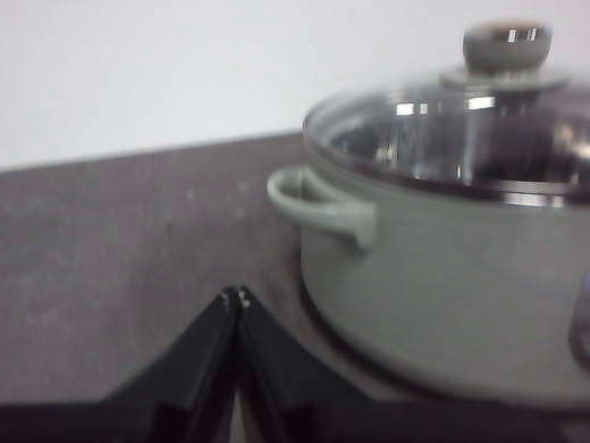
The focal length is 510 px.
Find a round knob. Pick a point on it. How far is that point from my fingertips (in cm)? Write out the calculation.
Where the fingertips would meet: at (235, 303), depth ≈ 13.3 cm
Round knob: at (497, 48), depth ≈ 28.8 cm
Ahead = object depth − fingertip depth = 28.8 − 13.3 = 15.5 cm
Right of the fingertips ≈ 14.6 cm
Down from the fingertips ≈ -11.1 cm
Total distance = √(ahead² + right² + down²) = √(15.5² + 14.6² + (-11.1)²) = 24.0 cm
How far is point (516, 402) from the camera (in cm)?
25.8
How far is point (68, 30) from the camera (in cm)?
71.6
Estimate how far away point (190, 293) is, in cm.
41.7
